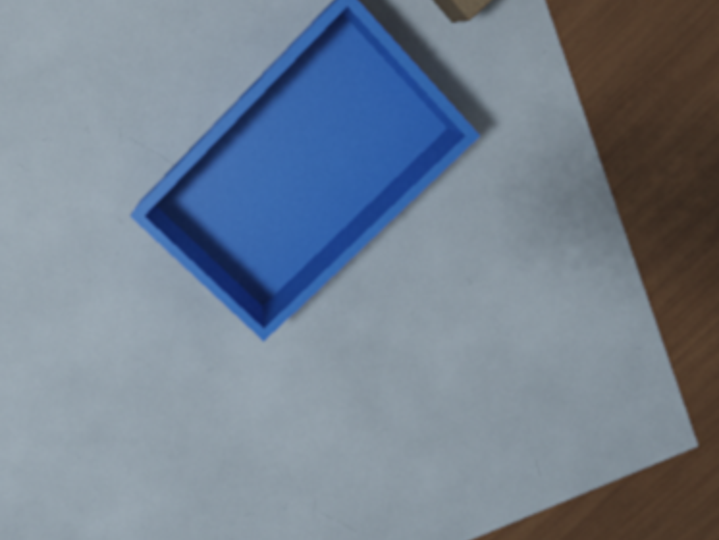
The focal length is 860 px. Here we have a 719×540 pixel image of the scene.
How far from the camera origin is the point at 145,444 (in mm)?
437

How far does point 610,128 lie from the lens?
0.427 metres

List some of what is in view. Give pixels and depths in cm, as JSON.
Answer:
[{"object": "tray", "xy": [305, 168], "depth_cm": 40.9}]

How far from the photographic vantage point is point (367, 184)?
415mm

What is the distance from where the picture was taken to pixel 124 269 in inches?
16.24

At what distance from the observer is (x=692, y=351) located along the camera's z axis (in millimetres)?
463

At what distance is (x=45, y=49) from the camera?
1.256ft

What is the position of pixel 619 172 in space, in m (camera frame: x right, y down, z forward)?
(0.124, -0.046, 0.433)

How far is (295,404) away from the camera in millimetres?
442

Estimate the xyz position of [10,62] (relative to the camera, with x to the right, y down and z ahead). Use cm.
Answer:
(-15.9, -9.5, 38.2)

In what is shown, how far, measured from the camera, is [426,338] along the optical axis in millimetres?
442
